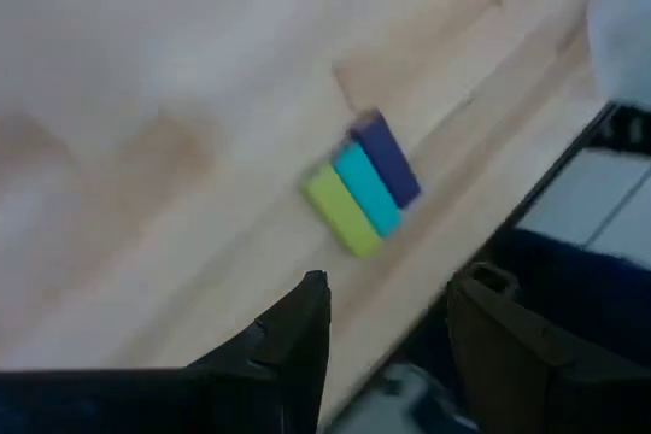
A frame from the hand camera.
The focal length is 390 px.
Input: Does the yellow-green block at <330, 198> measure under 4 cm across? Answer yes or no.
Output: yes
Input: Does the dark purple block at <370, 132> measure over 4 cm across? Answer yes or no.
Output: no
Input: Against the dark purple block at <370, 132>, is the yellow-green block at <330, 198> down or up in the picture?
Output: down
